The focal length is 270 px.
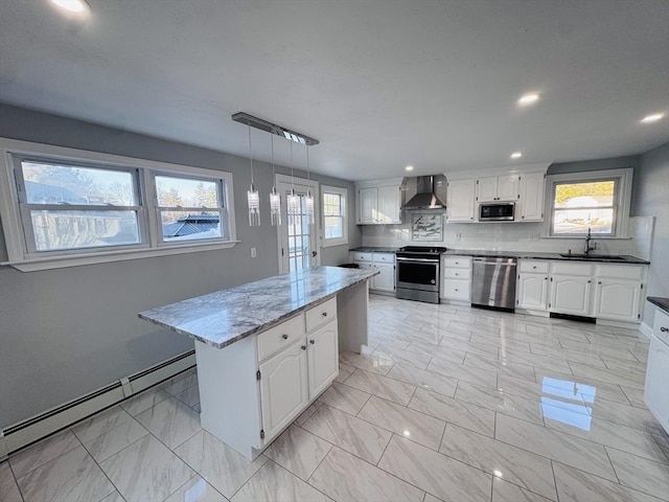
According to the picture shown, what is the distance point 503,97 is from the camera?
181 centimetres

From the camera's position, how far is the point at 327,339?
90.0 inches

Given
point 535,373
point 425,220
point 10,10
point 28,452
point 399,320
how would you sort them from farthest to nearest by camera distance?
point 425,220
point 399,320
point 535,373
point 28,452
point 10,10

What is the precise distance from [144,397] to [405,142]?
11.6ft

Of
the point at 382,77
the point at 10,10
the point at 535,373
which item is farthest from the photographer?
the point at 535,373

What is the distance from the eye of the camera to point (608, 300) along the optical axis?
3.59 metres

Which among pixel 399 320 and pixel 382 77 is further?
pixel 399 320

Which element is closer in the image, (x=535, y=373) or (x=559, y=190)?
(x=535, y=373)

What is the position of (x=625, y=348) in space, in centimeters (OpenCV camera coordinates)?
(333, 112, 305)

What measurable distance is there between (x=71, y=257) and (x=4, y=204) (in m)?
0.49

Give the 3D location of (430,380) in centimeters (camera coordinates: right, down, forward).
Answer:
(91, 123, 254)

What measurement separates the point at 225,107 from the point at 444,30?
146cm

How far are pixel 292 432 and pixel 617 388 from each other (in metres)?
2.86

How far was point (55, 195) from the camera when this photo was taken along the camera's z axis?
6.70ft

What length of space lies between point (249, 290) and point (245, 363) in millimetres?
844

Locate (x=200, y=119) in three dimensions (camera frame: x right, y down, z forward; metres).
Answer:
(-1.07, -1.05, 2.13)

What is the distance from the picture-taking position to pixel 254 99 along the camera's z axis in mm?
1801

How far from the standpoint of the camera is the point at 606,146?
124 inches

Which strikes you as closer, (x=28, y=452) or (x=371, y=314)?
(x=28, y=452)

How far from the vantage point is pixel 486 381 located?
2506 millimetres

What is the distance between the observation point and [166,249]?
104 inches

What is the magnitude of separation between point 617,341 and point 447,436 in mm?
2955

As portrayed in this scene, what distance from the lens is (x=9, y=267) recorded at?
1.81 metres
